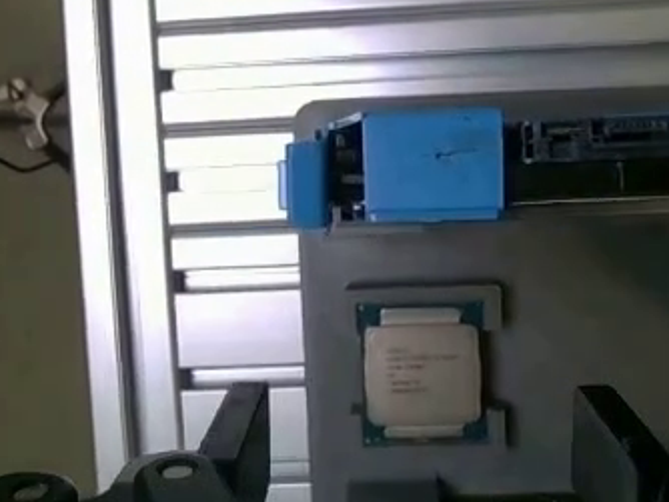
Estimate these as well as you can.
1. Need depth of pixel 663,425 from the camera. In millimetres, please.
Approx. 304 millimeters
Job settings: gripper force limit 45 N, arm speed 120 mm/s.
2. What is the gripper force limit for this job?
45 N
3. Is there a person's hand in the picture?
No
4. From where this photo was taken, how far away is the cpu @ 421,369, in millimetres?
Approx. 294 millimeters
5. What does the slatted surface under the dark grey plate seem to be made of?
Metal, likely aluminium
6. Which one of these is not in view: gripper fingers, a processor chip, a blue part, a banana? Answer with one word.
Banana
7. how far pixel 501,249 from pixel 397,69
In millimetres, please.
Approx. 80 millimeters
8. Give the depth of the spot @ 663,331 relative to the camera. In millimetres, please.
Approx. 298 millimeters
